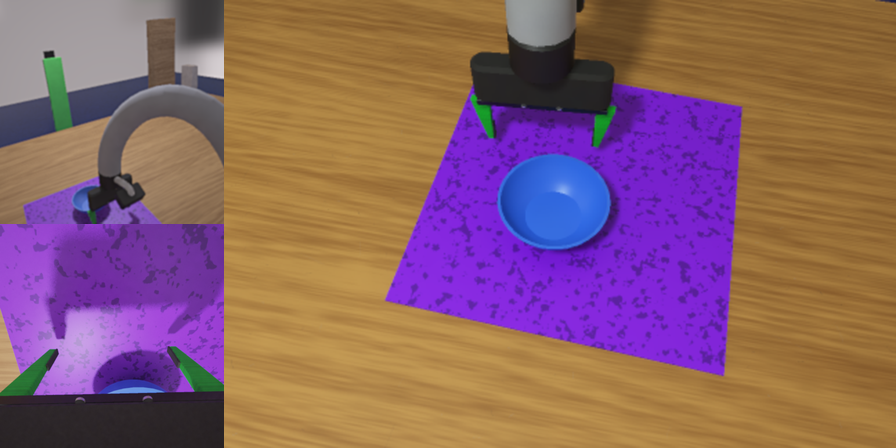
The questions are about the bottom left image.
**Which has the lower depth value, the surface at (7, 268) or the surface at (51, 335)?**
The surface at (7, 268)

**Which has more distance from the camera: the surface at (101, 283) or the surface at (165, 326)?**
The surface at (165, 326)

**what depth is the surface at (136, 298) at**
11.9 centimetres

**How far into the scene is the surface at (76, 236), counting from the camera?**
9.7 centimetres

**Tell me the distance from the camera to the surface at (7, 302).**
11.7 centimetres

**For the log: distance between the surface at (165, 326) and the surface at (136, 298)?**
4.1 centimetres

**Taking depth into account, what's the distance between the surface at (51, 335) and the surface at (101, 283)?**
6.9 centimetres

